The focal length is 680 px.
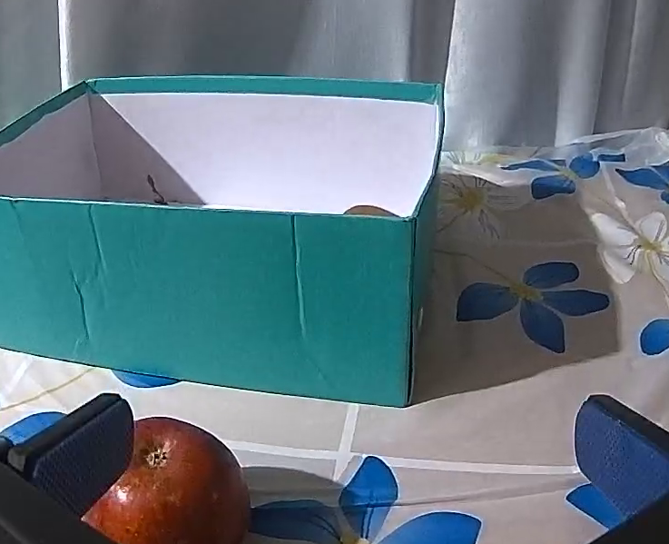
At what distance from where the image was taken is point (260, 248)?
309 mm

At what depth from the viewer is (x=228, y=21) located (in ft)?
1.802

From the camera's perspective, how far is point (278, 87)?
0.481 meters

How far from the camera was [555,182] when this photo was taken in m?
0.560

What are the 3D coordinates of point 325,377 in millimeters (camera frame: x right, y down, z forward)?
(-5, 54, 345)

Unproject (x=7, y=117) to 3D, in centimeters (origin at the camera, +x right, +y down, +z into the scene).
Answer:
(-29.7, -13.6, 55.2)

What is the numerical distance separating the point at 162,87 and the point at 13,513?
469 mm

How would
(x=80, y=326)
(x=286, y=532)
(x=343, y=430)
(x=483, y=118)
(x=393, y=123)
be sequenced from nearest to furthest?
1. (x=286, y=532)
2. (x=343, y=430)
3. (x=80, y=326)
4. (x=393, y=123)
5. (x=483, y=118)

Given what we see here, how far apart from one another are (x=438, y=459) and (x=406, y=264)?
0.319 feet

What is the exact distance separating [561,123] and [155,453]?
51.3cm

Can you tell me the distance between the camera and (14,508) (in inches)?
2.86

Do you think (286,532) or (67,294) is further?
(67,294)

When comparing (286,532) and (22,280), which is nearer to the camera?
(286,532)

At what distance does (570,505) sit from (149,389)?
228 mm

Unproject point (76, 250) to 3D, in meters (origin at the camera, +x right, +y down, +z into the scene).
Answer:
(-0.132, -0.010, 0.331)

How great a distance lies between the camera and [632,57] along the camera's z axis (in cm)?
58.0

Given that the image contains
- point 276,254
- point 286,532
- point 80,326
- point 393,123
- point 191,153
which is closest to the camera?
point 286,532

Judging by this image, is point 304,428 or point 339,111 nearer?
point 304,428

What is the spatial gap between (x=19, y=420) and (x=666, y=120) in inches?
25.11

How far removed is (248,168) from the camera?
1.708 ft

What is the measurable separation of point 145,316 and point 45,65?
1.040 ft

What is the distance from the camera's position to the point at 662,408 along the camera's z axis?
1.088ft

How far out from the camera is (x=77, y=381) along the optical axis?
1.203 ft
